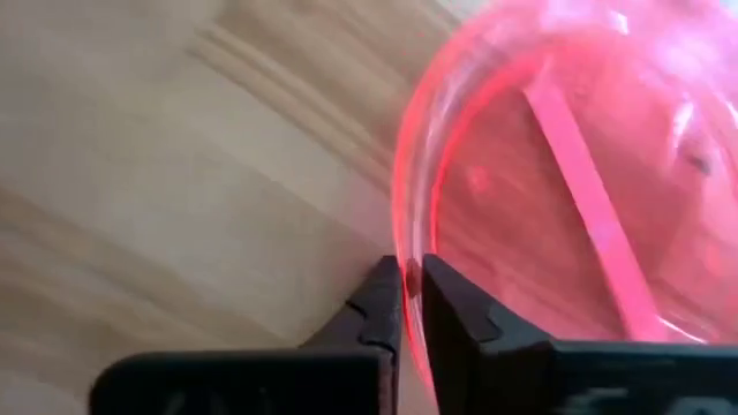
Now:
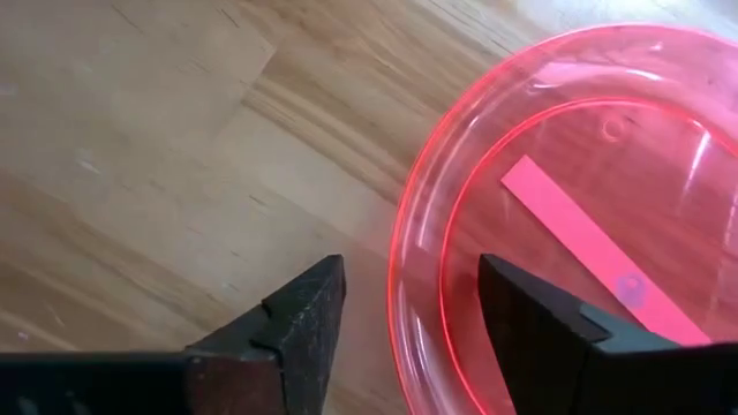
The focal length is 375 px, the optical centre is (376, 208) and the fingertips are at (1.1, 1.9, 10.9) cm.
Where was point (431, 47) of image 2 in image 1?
[396, 7]
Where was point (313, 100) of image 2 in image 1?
[270, 55]
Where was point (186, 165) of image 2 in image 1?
[129, 121]
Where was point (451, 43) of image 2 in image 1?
[416, 5]
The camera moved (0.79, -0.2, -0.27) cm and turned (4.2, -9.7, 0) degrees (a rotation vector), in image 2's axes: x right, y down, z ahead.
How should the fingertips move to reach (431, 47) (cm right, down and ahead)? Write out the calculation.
In image 1: (396, 7)
Lens distortion: small
Without the rotation = (396, 7) rotated by (-4.2, 9.7, 0) degrees = (459, 37)
Disparity in x = 459 − 431 = 28 px
Pixels from centre = 459 − 376 = 83 px
Depth = (focal length × move right − pixels from centre × move ahead) / disparity = (375 × 0.79 − 83 × (-0.27)) / 28 = (296.25 − (-22.41)) / 28 = 318.66 / 28 = 11.4 cm
Right of the camera = (x − centre x) × depth / focal length = (431 − 376) × 11.4 / 375 = 1.7 cm
Down from the camera = (y − centre y) × depth / focal length = (47 − 208) × 11.4 / 375 = -4.9 cm
From the fingertips = (right, down, depth) − fingertips = (1.7, -4.9, 11.4) − (1.1, 1.9, 10.9) = (0.6, -6.8, 0.5) cm
Would the fingertips close on that exact spot? no
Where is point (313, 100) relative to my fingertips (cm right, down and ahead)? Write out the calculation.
In image 1: (270, 55)
Lens distortion: small
Without the rotation = (270, 55) rotated by (-4.2, 9.7, 0) degrees = (338, 90)
Disparity in x = 338 − 313 = 25 px
Pixels from centre = 338 − 376 = -38 px
Depth = (focal length × move right − pixels from centre × move ahead) / disparity = (375 × 0.79 − (-38) × (-0.27)) / 25 = (296.25 − 10.26) / 25 = 285.99 / 25 = 11.4 cm
Right of the camera = (x − centre x) × depth / focal length = (313 − 376) × 11.4 / 375 = -1.9 cm
Down from the camera = (y − centre y) × depth / focal length = (100 − 208) × 11.4 / 375 = -3.3 cm
From the fingertips = (right, down, depth) − fingertips = (-1.9, -3.3, 11.4) − (1.1, 1.9, 10.9) = (-3.0, -5.2, 0.5) cm
Would the fingertips close on that exact spot? no
